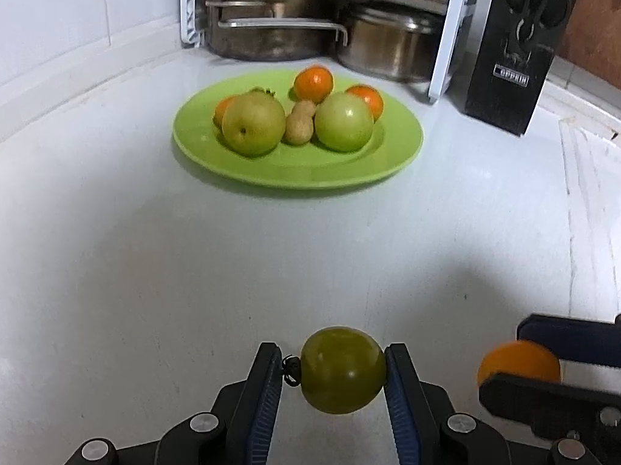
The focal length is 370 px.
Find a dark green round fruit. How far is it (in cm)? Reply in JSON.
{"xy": [342, 370], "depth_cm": 10.5}
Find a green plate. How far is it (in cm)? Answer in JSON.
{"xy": [397, 151], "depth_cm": 29.2}
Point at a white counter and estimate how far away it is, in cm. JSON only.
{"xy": [93, 272], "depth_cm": 19.6}
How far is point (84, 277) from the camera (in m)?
0.192
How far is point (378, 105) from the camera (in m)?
0.321
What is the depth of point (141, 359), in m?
0.165
